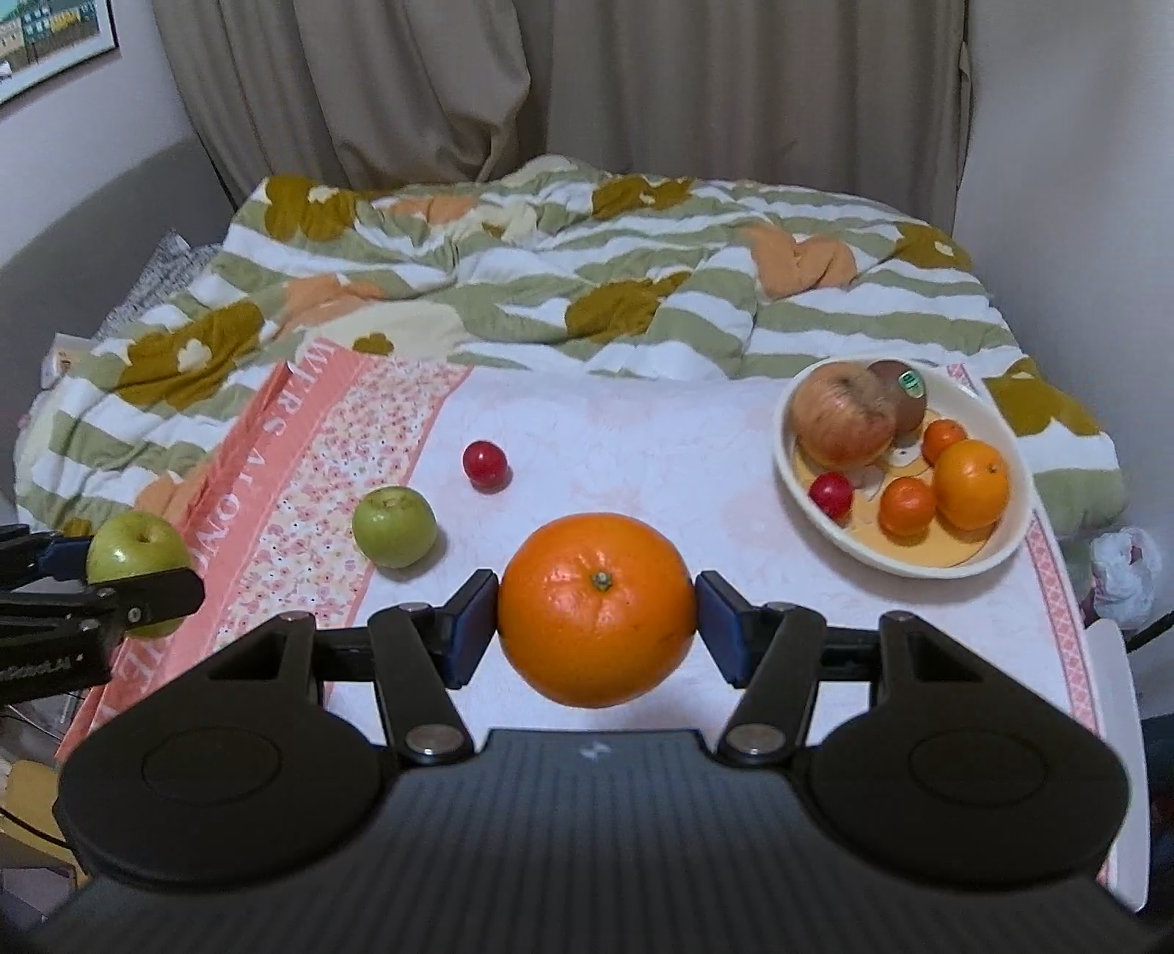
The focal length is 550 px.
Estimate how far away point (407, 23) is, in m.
0.96
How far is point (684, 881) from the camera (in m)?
0.04
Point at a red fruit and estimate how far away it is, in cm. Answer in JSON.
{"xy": [485, 464], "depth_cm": 36.2}
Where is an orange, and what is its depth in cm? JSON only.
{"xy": [599, 610], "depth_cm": 12.1}
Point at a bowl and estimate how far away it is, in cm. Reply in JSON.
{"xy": [1006, 547], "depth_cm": 26.1}
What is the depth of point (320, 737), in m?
0.05
